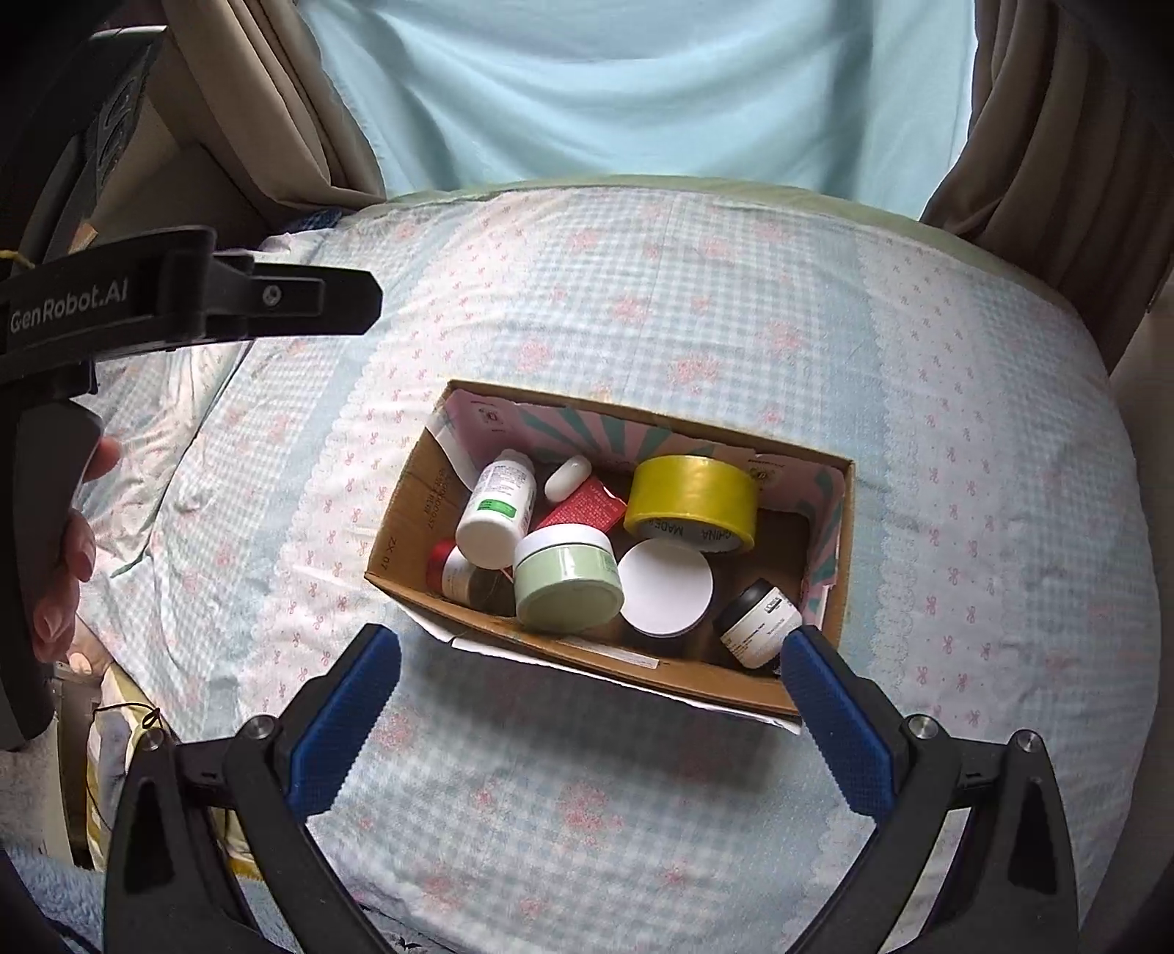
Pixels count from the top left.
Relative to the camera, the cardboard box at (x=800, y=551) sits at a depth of 33.0 centimetres.
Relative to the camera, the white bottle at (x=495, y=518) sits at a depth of 29.7 centimetres.
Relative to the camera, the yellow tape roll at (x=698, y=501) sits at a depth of 27.7 centimetres.
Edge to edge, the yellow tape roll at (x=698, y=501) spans 8.6 centimetres.
